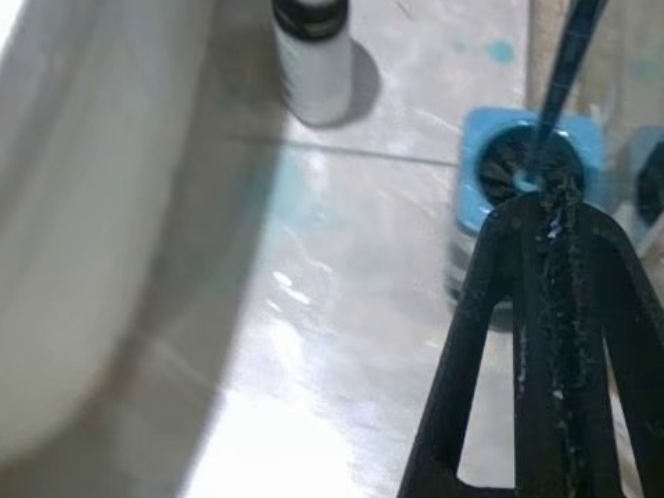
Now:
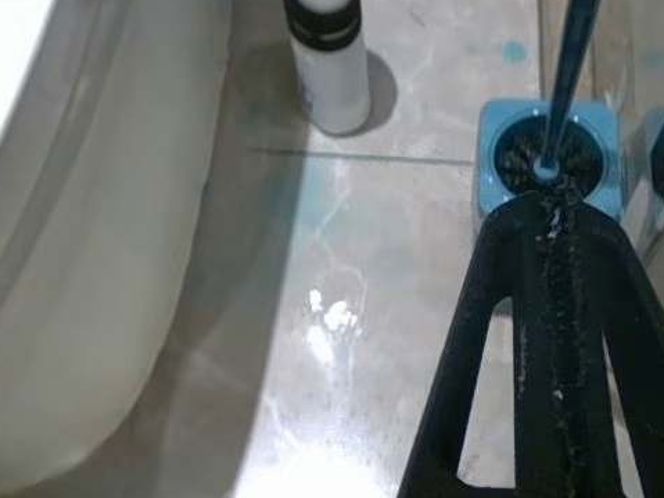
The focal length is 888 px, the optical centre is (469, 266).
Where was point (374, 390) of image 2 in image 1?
[340, 391]
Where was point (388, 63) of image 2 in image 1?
[373, 55]
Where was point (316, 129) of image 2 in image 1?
[295, 119]
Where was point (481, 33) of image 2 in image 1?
[470, 32]
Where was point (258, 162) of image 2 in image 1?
[233, 149]
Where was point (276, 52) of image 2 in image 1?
[259, 36]
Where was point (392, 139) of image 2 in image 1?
[372, 134]
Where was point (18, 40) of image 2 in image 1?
out of view
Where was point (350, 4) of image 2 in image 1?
out of view
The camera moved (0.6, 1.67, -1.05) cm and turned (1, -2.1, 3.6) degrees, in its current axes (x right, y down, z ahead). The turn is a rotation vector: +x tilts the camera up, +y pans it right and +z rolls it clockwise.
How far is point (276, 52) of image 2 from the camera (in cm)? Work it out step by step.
Match in image 1: (259, 36)
Lens distortion: small
Without the rotation = (259, 36) rotated by (-1, 2.1, -3.6) degrees = (281, 67)
Shift in y = 67 - 52 = 15 px
Pixels from centre = 67 - 266 = -199 px
Depth = (focal length · move down - pixels from centre · move ahead) / shift = (888 · 1.67 - (-199) · (-1.05)) / 15 = (1482.96 - 208.95) / 15 = 1274.01 / 15 = 84.9 cm
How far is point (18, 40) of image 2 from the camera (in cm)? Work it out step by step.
Match in image 1: out of view, so can't triangulate
Depth ≈ 37.0 cm
